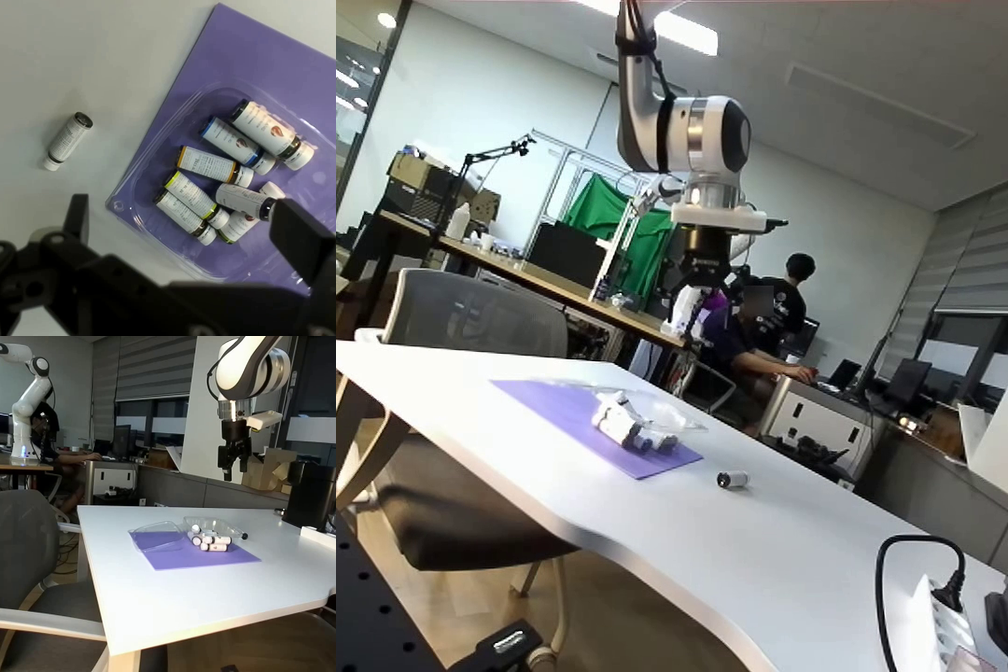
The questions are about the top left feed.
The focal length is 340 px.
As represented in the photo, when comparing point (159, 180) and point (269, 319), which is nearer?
point (269, 319)

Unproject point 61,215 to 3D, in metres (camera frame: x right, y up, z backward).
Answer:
(-0.139, -0.062, -0.435)

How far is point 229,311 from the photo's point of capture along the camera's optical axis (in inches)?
3.52

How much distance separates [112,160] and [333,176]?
23.2 cm

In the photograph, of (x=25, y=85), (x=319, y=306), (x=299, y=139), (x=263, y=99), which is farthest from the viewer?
(x=25, y=85)

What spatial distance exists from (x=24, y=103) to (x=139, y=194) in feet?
0.586

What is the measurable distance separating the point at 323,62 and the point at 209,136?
0.121 metres

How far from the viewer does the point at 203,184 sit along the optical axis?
38.3cm

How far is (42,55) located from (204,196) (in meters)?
0.243

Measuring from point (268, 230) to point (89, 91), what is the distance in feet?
0.825

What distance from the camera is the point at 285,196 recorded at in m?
0.369

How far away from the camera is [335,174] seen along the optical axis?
0.368 m

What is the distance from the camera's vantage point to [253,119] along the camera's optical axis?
31.8 centimetres

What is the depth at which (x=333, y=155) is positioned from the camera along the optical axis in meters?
0.363

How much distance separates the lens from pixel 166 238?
0.419 meters

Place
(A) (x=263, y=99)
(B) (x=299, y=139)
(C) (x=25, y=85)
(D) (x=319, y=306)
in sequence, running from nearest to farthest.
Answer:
(D) (x=319, y=306), (B) (x=299, y=139), (A) (x=263, y=99), (C) (x=25, y=85)

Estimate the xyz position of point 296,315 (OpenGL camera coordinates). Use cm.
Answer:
(3.1, -3.6, -8.9)

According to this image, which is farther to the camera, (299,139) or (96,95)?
(96,95)

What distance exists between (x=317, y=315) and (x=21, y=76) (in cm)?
39.8

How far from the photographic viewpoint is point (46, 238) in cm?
11.0

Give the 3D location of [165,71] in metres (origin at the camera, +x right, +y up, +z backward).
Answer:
(-0.004, 0.101, -0.364)

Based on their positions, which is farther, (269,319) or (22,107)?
(22,107)

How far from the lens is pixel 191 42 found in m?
0.352
